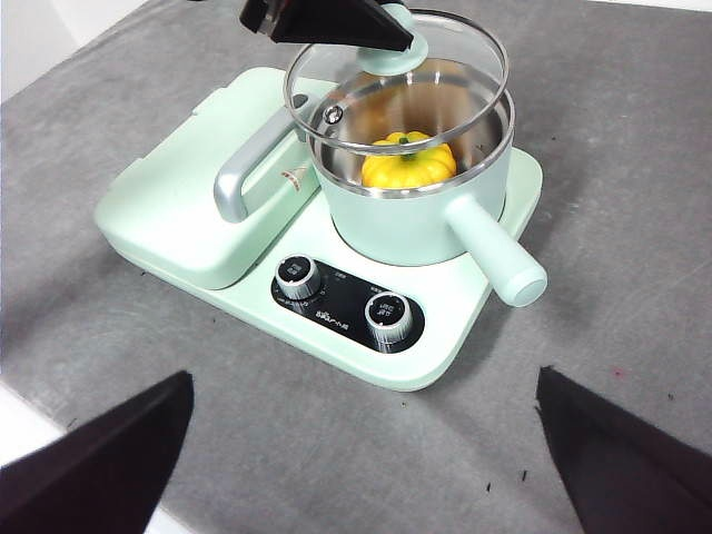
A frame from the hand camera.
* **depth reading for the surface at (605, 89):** 57.5 centimetres
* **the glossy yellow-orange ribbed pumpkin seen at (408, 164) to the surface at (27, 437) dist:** 39.6 centimetres
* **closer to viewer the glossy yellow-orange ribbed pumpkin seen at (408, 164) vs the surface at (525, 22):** the glossy yellow-orange ribbed pumpkin seen at (408, 164)
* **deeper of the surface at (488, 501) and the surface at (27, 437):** the surface at (27, 437)
